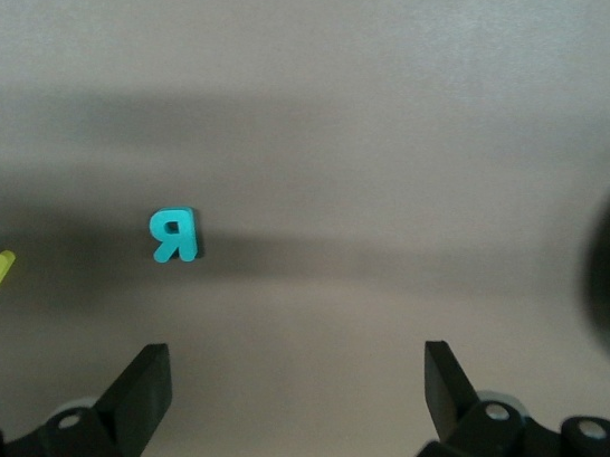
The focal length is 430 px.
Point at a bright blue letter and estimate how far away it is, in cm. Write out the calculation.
Location: (173, 222)
Edges: (152, 235), (196, 233)
Span in the image = sqrt((196 - 152)^2 + (235 - 233)^2) = 44 px
Physical span ≈ 2.6 cm
Depth = focal length * physical span / span in the image = 430 * 2.6 / 44 = 25.4 cm
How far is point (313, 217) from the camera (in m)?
0.27
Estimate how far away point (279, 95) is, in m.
0.25
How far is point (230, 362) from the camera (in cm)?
29.5
